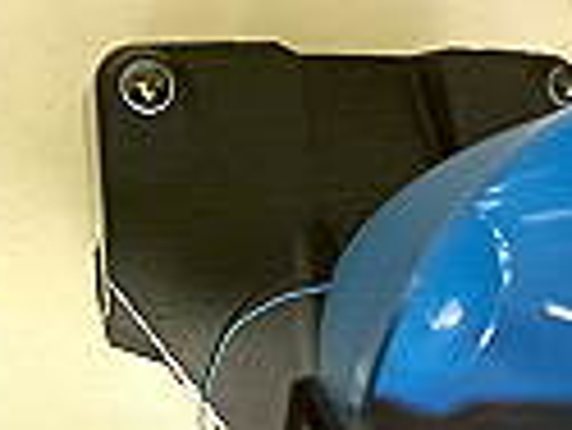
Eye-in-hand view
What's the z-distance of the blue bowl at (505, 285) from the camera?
It's 18.3 centimetres away.

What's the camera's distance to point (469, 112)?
Around 55.2 centimetres.

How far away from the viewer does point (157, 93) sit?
Roughly 42.1 centimetres.

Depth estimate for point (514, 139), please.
Looks like 12.6 centimetres.

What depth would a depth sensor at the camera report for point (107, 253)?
Somewhere near 38.8 centimetres.

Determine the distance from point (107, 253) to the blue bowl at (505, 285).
Straight line: 33.4 centimetres.

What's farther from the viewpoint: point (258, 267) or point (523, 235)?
Probably point (258, 267).

